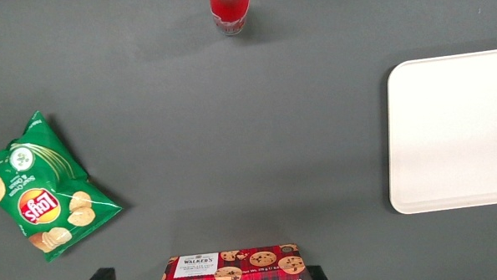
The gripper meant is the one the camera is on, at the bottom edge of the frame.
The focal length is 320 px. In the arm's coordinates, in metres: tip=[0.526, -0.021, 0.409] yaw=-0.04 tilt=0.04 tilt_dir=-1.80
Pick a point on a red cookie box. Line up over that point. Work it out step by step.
Red cookie box: pixel (271, 268)
Going straight down, the gripper lands at: (225, 147)
Offset right in the image ≈ 0.074 m
Offset up in the image ≈ -0.186 m
Image right, in the arm's axes = (cos(yaw), sin(yaw)) = (cos(-0.04), sin(-0.04)) = (0.999, -0.040)
Image up, in the arm's axes = (-sin(yaw), cos(yaw)) = (0.040, 0.999)
Move = offset right · image right + offset up · image up = 0.074 · (0.999, -0.040) + (-0.186) · (0.040, 0.999) = (0.066, -0.189) m
Goal = tip + move = (0.526, -0.021) + (0.066, -0.189) = (0.592, -0.210) m
Distance to move = √(0.066² + (-0.189)²) = 0.200 m
Lined up already (within 0.02 m)? 0.200 ≥ 0.02, so no
